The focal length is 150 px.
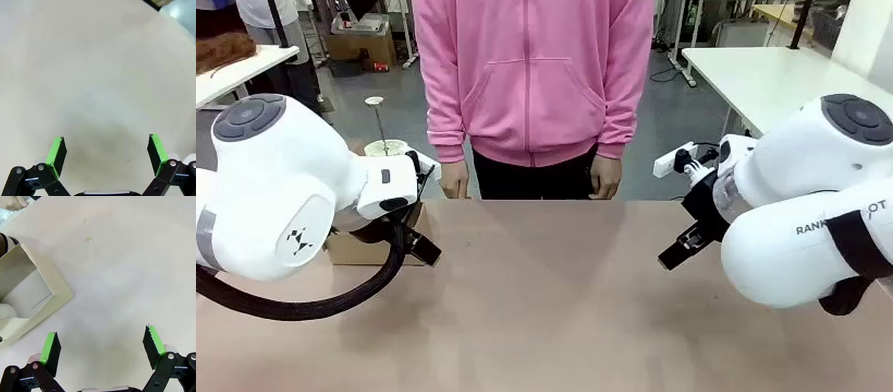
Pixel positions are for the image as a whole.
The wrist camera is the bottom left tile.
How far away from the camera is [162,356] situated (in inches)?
3.78

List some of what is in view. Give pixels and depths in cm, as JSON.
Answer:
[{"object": "brown cardboard carrier", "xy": [11, 298], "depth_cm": 26.3}]

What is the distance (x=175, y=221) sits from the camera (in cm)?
23.7

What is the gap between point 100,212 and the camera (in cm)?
25.5

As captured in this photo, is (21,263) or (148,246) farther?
(148,246)

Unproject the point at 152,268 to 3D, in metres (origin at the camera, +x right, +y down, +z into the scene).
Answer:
(0.092, -0.043, 0.237)

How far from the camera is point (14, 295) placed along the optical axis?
263mm

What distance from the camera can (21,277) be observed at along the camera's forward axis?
0.25 metres

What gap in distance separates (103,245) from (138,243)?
0.06 metres

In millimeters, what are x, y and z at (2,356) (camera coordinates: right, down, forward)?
(-211, 138, 258)

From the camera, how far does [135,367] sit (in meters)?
0.23

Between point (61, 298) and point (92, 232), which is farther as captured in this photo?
point (92, 232)

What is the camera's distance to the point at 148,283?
236 millimetres

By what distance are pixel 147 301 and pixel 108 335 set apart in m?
0.09

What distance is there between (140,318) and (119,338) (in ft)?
0.16

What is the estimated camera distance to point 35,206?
27.2cm

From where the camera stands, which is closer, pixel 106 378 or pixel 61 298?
pixel 61 298

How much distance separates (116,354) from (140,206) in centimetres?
27.8
